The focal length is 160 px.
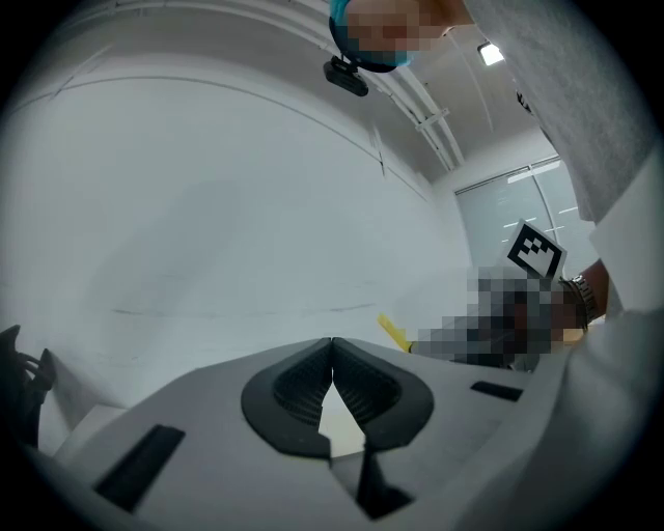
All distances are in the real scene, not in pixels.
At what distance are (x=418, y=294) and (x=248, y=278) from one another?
109.9cm

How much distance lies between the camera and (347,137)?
2.907 ft

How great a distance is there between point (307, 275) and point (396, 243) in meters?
0.68

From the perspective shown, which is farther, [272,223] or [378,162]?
[378,162]

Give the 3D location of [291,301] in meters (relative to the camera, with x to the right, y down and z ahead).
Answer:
(-0.140, 0.129, 0.532)

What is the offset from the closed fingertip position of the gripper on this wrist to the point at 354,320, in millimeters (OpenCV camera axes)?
(97, 202, 568)

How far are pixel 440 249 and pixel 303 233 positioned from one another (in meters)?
1.62

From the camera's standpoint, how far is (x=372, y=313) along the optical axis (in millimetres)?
752

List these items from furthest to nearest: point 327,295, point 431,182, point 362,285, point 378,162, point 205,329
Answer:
point 431,182 → point 378,162 → point 362,285 → point 327,295 → point 205,329

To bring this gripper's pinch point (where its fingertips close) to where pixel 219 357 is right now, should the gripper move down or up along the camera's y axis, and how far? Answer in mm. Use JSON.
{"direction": "down", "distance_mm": 223}

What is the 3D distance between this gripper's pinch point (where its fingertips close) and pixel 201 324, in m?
0.47

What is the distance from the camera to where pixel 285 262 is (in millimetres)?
543

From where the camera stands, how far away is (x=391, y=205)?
1.04 meters

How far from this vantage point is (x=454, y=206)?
1.60 meters

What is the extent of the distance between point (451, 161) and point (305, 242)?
2268 millimetres

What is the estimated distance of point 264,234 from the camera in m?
0.51

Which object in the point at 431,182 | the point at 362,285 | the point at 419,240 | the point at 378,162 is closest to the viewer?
the point at 362,285

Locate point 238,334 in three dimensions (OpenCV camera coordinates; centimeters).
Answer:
(-28.3, 21.4, 41.4)

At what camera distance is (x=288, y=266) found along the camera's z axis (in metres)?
0.55

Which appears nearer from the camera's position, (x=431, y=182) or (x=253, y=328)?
(x=253, y=328)

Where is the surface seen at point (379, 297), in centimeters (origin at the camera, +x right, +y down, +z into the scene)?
(25.6, 17.3, 80.1)

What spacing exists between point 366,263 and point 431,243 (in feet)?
3.34

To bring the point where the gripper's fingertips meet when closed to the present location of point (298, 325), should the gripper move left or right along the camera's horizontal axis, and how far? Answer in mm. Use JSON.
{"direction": "left", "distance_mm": 124}

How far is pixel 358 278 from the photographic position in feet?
2.40

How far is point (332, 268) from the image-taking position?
657mm

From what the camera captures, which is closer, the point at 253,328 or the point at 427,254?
the point at 253,328

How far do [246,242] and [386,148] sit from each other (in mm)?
1510
